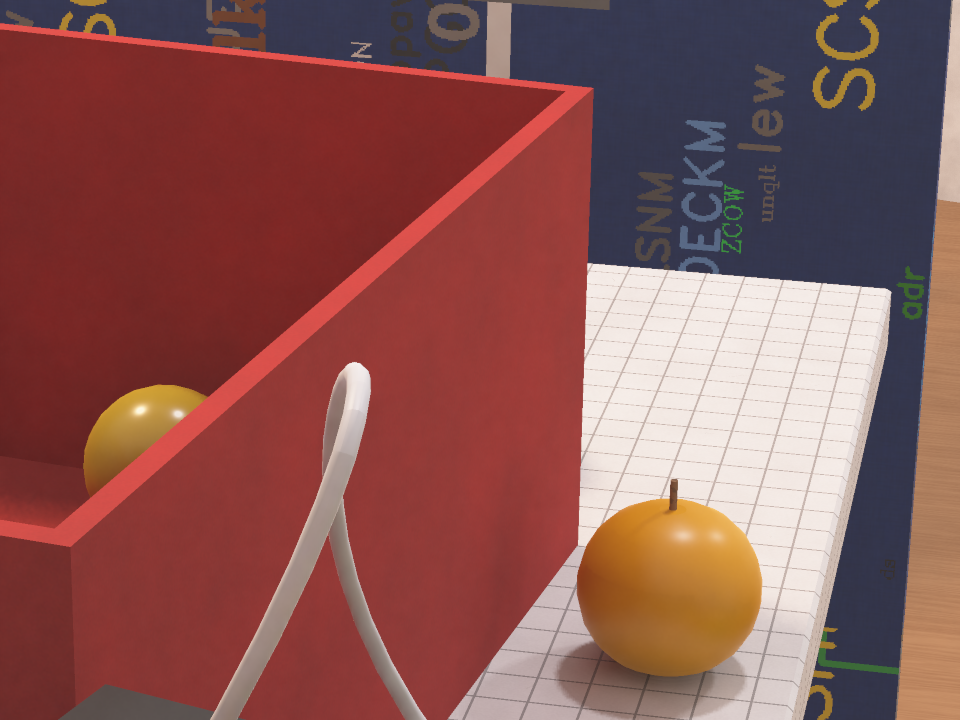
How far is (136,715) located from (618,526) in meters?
0.35

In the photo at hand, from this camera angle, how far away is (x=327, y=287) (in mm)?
1050

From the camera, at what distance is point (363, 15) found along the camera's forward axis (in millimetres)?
1511

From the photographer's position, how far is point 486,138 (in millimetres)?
1011

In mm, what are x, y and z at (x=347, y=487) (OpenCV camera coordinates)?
(-37, 35, 815)

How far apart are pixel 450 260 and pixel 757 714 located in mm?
185

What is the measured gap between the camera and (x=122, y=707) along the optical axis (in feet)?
2.04

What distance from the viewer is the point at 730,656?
958 millimetres

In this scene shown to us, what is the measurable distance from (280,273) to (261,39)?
1.619 ft

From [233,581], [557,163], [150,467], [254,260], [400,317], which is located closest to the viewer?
[150,467]

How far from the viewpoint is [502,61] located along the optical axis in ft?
4.94

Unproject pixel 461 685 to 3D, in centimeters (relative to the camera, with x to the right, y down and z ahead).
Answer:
(-0.6, 10.4, 94.5)

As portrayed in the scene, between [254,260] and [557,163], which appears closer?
[557,163]

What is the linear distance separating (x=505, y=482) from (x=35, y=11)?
67.1cm

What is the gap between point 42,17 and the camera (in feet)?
5.08

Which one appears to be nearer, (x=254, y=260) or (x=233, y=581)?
(x=233, y=581)

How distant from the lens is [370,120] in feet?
3.36

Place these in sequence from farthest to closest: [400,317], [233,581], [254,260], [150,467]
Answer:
[254,260]
[400,317]
[233,581]
[150,467]

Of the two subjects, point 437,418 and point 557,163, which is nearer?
point 437,418

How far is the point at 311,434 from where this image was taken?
0.78 m

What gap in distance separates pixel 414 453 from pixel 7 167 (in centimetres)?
27.7

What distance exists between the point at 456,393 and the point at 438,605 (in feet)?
0.22

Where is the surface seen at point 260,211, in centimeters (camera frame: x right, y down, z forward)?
(-7.8, -5.3, 104.9)
